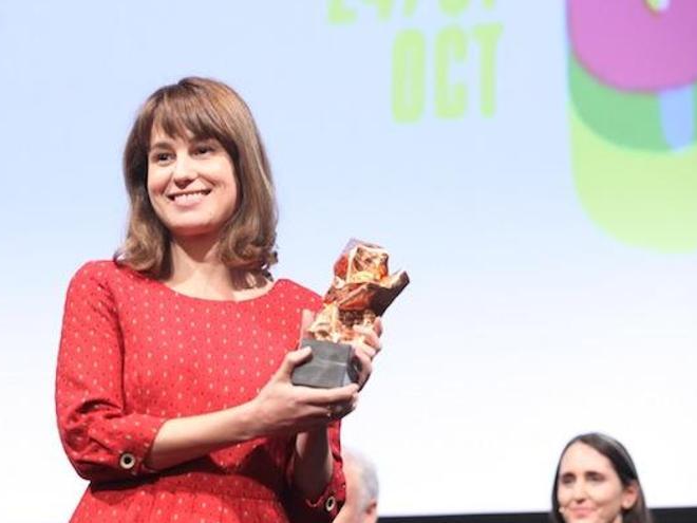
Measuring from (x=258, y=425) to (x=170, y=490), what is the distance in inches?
12.0

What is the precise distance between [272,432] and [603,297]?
13.7 ft

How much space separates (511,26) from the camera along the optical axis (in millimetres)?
7999

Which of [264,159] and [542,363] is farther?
[542,363]

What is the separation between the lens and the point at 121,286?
162 inches

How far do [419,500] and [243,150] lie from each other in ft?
12.5

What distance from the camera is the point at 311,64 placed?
8.24 meters

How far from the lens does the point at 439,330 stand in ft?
25.8

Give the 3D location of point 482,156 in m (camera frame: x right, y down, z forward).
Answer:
(0.35, -0.27, 7.98)

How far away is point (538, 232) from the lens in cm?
786

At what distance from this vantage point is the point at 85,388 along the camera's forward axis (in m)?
3.93

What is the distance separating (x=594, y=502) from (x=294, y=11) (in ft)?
5.49

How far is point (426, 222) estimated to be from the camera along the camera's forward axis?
26.1 feet

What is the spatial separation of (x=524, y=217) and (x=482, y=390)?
1.53ft

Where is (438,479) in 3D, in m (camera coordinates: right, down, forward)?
(0.23, 0.56, 7.86)

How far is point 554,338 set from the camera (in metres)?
7.79

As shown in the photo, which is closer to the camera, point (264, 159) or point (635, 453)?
point (264, 159)

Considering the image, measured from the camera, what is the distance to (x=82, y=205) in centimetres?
842

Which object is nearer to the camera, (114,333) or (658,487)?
(114,333)

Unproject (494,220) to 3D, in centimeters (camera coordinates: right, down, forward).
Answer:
(38, -11, 791)

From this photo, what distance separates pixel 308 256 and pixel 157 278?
3.75m
